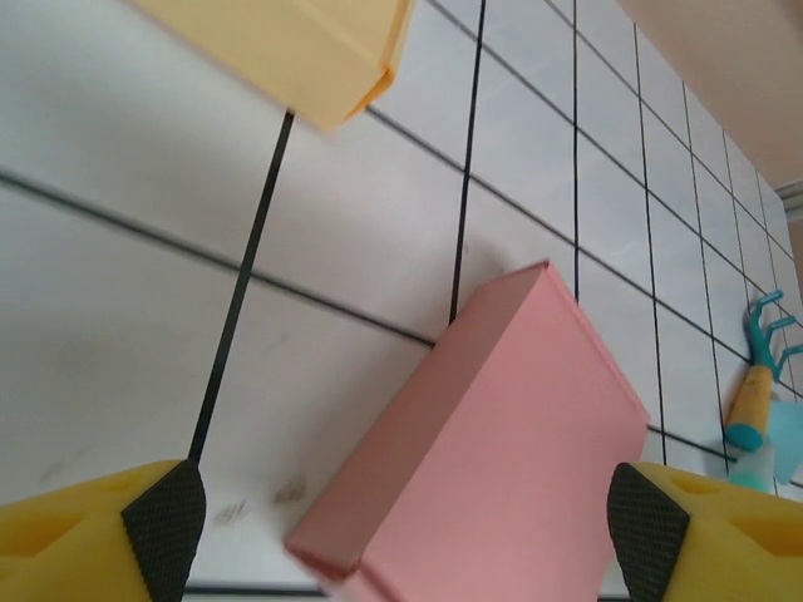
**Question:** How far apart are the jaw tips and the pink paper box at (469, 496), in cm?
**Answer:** 8.0

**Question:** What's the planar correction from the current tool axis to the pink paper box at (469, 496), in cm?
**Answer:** right: 2.2, down: 5.8

